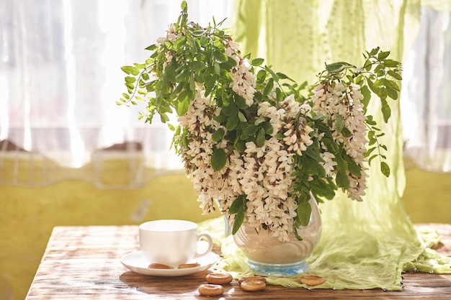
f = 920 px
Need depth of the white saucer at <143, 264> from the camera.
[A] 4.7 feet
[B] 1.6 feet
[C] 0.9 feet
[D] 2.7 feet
[A]
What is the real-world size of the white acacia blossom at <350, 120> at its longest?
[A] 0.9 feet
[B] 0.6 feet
[B]
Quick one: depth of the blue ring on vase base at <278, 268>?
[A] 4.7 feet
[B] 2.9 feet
[A]
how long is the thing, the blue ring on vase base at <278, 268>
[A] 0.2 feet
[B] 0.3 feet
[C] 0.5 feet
[B]
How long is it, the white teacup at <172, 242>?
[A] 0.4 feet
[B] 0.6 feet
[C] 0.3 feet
[A]
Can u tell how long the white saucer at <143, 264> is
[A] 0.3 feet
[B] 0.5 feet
[B]
